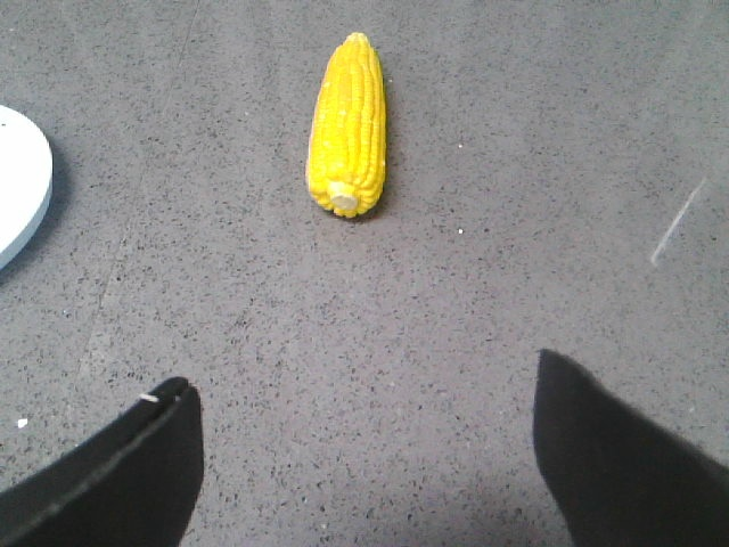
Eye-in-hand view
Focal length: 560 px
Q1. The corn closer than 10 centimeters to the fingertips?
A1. No.

